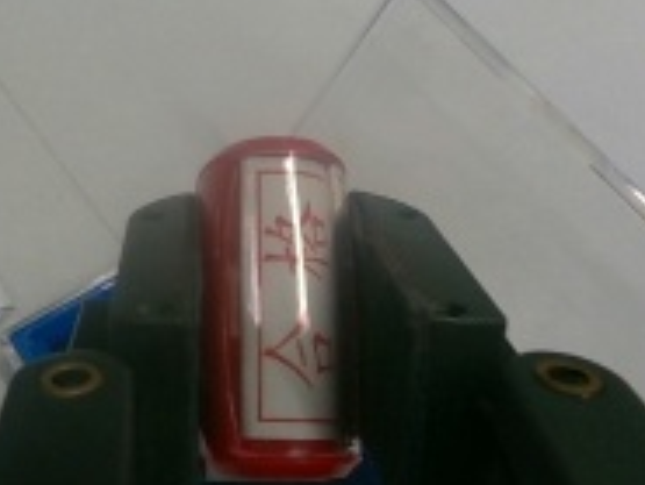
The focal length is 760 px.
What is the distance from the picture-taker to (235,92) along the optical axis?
0.27 meters

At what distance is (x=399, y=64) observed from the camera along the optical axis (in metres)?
0.20

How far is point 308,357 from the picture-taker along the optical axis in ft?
0.30

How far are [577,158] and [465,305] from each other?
15.3 centimetres

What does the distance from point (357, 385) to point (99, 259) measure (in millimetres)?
154

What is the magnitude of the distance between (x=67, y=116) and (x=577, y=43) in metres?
0.21

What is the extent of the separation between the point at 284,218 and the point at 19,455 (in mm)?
47

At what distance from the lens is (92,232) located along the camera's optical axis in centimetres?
23.1

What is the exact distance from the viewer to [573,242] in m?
0.24

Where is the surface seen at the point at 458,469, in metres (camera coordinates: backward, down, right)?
(-0.079, 0.023, 0.013)

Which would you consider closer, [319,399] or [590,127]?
[319,399]

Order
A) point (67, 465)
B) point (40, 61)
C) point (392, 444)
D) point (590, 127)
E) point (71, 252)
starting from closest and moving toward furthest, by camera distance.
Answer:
point (67, 465) → point (392, 444) → point (71, 252) → point (40, 61) → point (590, 127)

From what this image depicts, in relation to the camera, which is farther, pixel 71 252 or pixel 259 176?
pixel 71 252

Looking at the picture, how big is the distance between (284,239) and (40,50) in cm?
20.0

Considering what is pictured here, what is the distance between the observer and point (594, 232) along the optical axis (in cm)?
23.2

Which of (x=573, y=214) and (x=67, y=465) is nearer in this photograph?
(x=67, y=465)

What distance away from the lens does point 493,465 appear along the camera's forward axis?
0.254 ft

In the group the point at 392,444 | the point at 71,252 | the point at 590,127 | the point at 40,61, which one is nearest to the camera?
the point at 392,444

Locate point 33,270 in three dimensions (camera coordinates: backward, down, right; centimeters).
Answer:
(-22.0, 0.9, -8.8)

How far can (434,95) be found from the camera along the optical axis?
21.0cm

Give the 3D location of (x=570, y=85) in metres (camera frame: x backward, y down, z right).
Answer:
(-0.312, -0.062, 0.095)

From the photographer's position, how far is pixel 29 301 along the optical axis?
0.22 meters

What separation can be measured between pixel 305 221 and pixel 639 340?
186 mm
